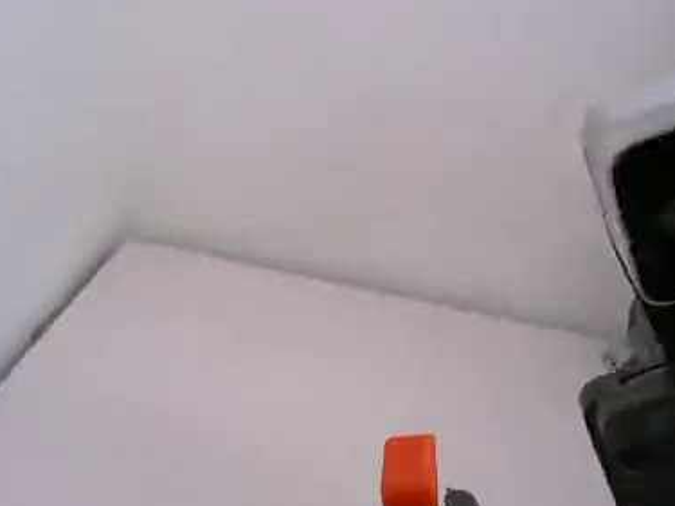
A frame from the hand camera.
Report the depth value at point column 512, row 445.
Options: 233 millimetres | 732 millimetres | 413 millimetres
732 millimetres
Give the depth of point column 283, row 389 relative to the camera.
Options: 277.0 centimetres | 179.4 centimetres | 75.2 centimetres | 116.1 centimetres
75.2 centimetres
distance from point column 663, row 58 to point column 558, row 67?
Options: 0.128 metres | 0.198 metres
0.128 metres
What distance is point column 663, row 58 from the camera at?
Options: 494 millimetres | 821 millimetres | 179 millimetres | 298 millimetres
821 millimetres
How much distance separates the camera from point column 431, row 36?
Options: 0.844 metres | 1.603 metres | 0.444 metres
0.844 metres
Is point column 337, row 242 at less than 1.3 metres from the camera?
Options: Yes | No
Yes
